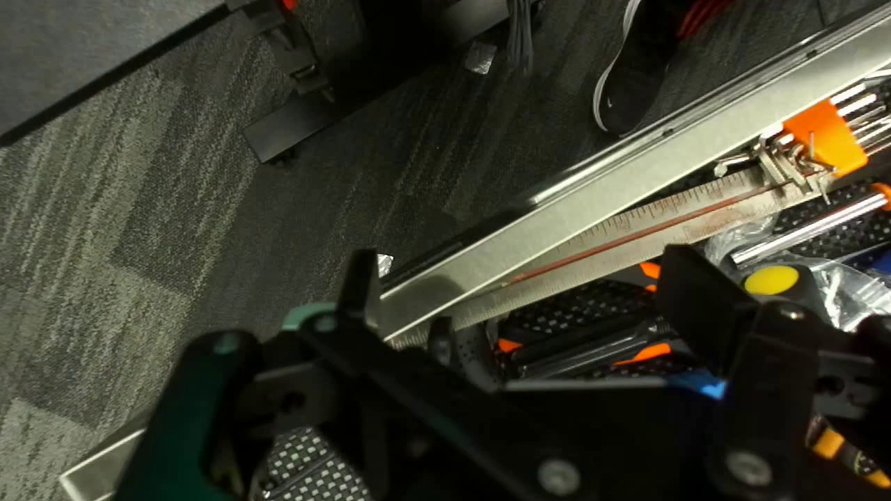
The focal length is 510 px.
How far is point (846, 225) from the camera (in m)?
0.254
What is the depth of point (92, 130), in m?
0.965
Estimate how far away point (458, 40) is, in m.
0.935
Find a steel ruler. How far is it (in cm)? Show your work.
Pixel: (731, 200)
Opposite edges: (467, 299), (771, 185)
Apparent span = sqrt((771 - 467)^2 + (299 - 185)^2) = 325 px
Real span: about 16.4 cm
Depth = focal length * real span / apparent span = 510 * 16.4 / 325 = 25.7 cm
